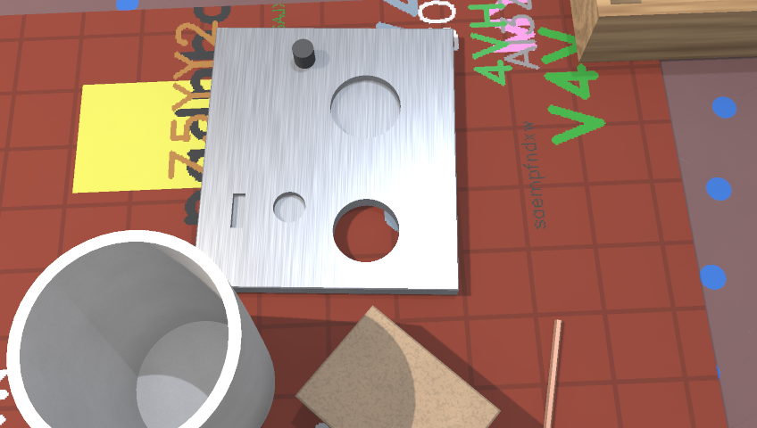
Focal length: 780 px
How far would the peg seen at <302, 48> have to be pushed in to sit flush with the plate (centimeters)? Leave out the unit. 1.1
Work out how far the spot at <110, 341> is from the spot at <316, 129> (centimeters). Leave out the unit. 13.7
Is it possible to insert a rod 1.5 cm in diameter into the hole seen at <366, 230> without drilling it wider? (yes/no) Yes
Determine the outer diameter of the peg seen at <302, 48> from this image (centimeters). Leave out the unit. 1.1
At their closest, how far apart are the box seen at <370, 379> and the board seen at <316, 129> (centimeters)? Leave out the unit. 1.2
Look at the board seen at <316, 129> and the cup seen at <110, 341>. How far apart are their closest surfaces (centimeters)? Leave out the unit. 1.0
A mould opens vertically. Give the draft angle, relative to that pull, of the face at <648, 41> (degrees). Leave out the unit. 0
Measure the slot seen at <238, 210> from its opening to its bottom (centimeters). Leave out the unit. 0.3
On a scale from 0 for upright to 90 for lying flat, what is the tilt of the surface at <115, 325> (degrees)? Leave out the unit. 3
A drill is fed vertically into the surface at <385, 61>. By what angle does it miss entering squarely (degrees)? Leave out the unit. 0
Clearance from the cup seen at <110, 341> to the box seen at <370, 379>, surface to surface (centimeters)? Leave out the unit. 1.1
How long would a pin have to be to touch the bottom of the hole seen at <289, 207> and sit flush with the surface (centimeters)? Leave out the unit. 0.4
